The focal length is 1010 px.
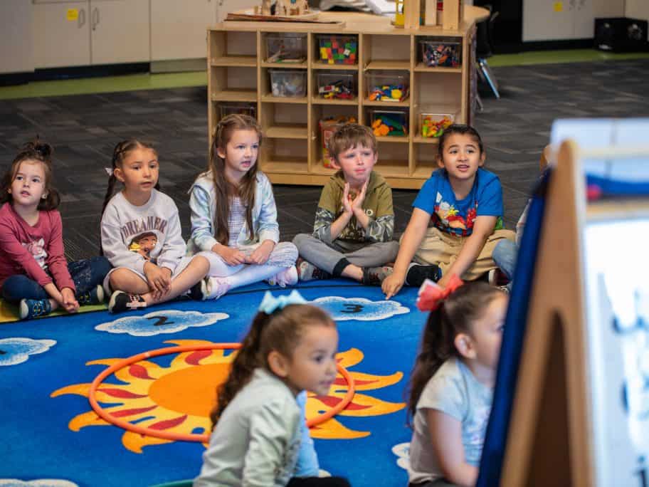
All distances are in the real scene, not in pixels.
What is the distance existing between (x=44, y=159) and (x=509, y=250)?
1750 millimetres

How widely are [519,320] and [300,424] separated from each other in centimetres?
86

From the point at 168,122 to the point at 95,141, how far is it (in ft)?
2.78

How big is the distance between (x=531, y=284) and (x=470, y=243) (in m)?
2.56

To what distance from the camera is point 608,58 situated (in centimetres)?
1065

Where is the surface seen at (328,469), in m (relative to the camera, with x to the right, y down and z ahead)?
(0.01, 0.56, 2.52)

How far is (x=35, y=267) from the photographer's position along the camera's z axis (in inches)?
142

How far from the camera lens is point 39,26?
351 inches

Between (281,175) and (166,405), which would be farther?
(281,175)

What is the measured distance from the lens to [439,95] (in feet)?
17.9

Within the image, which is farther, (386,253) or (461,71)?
(461,71)

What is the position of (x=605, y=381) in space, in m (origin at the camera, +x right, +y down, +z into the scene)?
(0.34, 0.17, 1.23)

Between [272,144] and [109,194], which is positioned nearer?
[109,194]

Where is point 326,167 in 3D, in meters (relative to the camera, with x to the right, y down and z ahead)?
(0.01, -0.42, 5.58)

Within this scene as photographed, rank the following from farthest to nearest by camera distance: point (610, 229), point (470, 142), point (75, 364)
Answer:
point (470, 142) → point (75, 364) → point (610, 229)

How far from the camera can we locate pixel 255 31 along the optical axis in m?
5.37

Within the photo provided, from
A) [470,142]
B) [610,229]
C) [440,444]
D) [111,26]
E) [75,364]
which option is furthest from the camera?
[111,26]

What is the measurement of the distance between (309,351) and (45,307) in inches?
75.8

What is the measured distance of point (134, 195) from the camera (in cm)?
382

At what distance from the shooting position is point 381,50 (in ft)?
18.0

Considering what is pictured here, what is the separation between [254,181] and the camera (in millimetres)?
3977

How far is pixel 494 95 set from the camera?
338 inches

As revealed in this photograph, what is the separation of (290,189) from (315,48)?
0.78m
